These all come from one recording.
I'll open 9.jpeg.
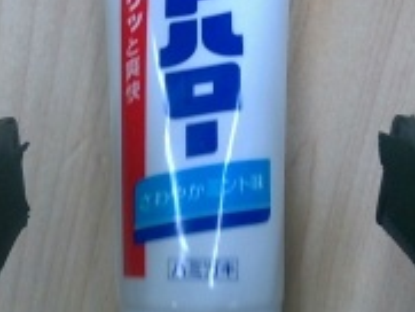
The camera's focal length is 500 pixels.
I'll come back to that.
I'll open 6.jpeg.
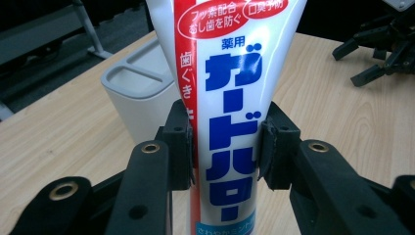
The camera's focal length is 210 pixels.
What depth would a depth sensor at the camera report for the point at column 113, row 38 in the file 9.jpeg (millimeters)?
approx. 127 mm
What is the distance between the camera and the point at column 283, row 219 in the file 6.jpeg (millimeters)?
approx. 221 mm
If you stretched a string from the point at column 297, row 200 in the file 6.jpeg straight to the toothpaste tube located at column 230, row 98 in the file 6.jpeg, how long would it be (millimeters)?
approx. 45 mm
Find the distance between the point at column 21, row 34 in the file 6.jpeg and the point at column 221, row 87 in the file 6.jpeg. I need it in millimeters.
approx. 1682 mm
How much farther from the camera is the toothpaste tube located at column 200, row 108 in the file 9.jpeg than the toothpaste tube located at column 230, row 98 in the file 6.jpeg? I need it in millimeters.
35 mm
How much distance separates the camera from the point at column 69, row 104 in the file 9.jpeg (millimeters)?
approx. 145 mm
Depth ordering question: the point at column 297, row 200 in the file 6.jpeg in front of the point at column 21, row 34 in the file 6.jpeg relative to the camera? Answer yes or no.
yes
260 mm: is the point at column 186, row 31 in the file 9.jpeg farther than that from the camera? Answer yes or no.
no
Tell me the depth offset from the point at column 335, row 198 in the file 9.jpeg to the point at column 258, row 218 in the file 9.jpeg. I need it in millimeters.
approx. -24 mm
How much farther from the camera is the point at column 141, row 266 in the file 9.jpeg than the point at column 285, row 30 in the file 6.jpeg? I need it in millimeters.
42 mm
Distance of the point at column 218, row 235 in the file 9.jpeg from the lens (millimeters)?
approx. 117 mm
